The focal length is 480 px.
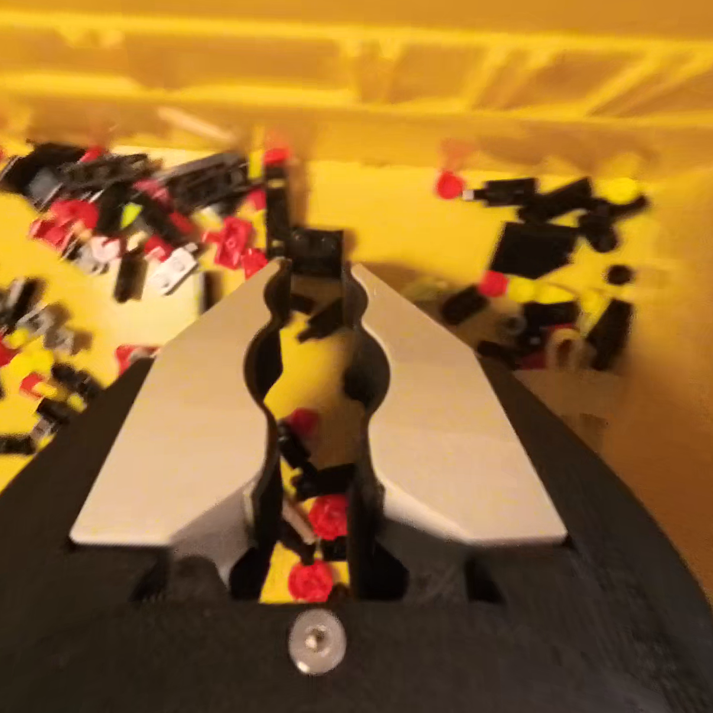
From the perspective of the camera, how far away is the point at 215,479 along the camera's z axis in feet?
0.236

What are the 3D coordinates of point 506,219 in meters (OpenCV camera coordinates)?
(0.046, -0.043, 0.148)

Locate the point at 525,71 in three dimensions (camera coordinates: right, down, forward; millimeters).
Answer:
(28, -47, 77)

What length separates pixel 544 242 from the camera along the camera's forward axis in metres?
0.143

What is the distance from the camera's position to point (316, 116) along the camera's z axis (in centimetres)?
10.4

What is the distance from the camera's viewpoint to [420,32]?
0.069 metres

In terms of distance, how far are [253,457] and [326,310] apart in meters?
0.083

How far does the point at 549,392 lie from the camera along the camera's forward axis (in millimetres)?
159

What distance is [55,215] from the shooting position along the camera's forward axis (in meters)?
0.148

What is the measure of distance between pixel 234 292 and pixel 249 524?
0.200ft

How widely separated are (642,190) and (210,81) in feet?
0.410

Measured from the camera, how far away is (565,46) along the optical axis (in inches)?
2.73

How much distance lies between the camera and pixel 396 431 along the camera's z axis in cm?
8.2

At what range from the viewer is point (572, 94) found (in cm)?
8.7

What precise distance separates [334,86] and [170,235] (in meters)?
0.078

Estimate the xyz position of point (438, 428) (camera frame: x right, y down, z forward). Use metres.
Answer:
(0.013, 0.012, 0.083)
